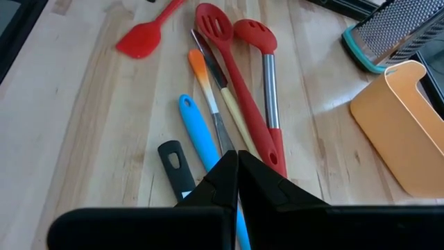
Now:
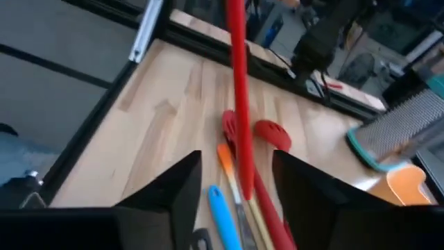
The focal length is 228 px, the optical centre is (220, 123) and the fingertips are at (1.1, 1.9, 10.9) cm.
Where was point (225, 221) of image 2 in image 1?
[199, 131]
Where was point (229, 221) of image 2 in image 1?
[205, 131]
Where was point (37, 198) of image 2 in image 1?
out of view
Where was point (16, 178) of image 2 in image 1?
out of view
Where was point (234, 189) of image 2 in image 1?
[210, 99]
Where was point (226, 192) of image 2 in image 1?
[201, 102]
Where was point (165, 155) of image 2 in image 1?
[123, 65]
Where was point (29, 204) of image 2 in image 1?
out of view
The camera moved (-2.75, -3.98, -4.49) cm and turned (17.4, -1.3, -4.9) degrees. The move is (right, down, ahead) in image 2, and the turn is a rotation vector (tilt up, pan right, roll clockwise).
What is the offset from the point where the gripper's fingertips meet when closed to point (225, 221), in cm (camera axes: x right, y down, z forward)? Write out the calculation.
Match in image 1: (199, 131)
Lens distortion: small
Corrected for the turn = (199, 131) rotated by (-17.4, 1.3, 4.9) degrees = (199, 201)
Disparity in x = 199 - 225 = -26 px
Pixels from centre = 199 - 220 = -21 px
Depth = (focal length * move right - pixels from centre * move ahead) / disparity = (228 * (-2.75) - (-21) * (-4.49)) / (-26) = (-627 - 94.29) / (-26) = -721.29 / (-26) = 27.7 cm
Right of the camera = (x - centre x) * depth / focal length = (225 - 220) * 27.7 / 228 = 0.6 cm
Down from the camera = (y - centre y) * depth / focal length = (221 - 123) * 27.7 / 228 = 11.9 cm
Offset = (right, down, depth) - fingertips = (0.6, 11.9, 27.7) - (1.1, 1.9, 10.9) = (-0.5, 10.0, 16.8) cm
Would closing now pinch that exact spot? no
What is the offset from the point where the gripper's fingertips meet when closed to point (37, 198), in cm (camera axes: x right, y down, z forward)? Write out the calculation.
Match in image 1: out of view, so can't triangulate
Depth ≈ 20.1 cm
Right of the camera ≈ -16.4 cm
Down from the camera ≈ 6.8 cm
Offset = (right, down, depth) - fingertips = (-16.4, 6.8, 20.1) - (1.1, 1.9, 10.9) = (-17.5, 4.9, 9.2) cm
Would closing now pinch that exact spot? no
